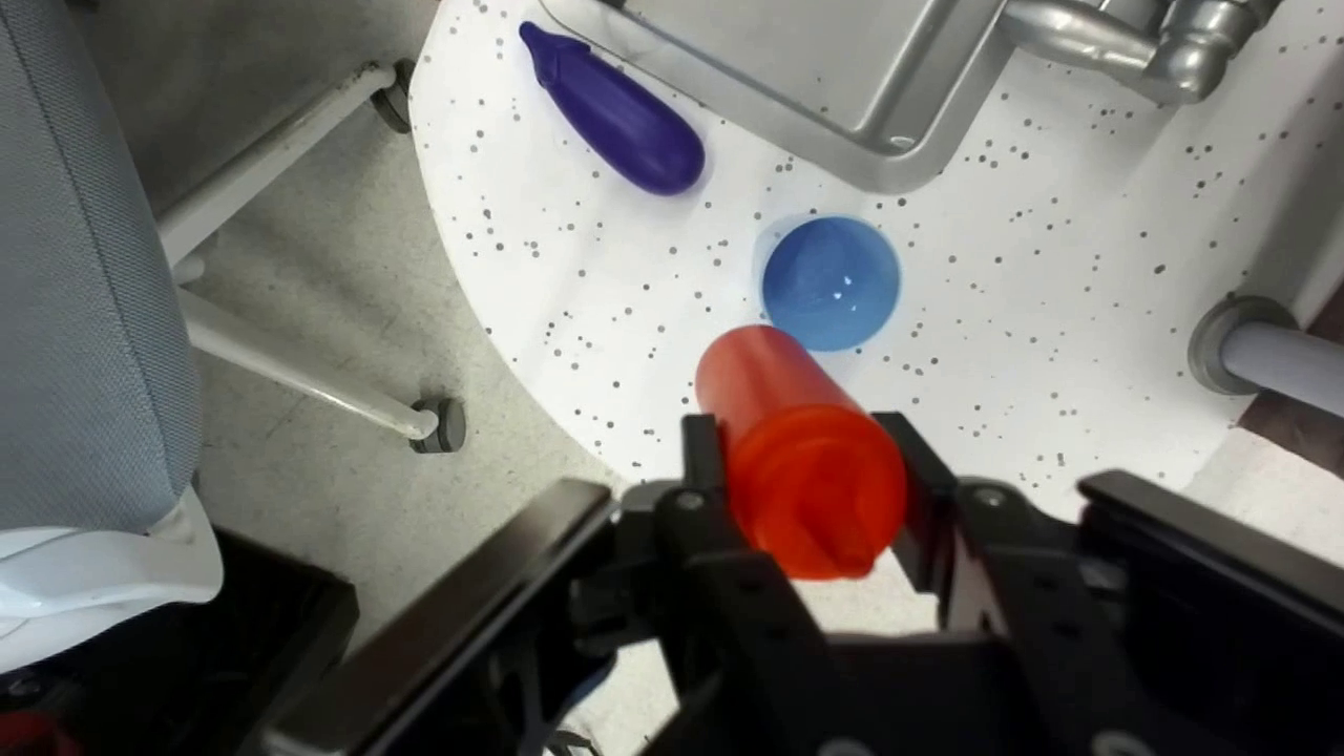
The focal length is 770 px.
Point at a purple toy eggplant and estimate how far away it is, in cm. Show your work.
Position in the image: (636, 132)
Endpoints: (530, 52), (696, 180)
Span in pixels = sqrt((696 - 530)**2 + (180 - 52)**2) = 210 px
Physical span ~ 7.8 cm
Depth = focal length * physical span / span in pixels = 770 * 7.8 / 210 = 28.6 cm
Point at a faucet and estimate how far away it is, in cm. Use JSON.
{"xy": [1163, 59], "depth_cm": 25.8}
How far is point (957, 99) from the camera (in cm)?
30.1
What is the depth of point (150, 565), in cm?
44.3
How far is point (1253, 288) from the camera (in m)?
0.326
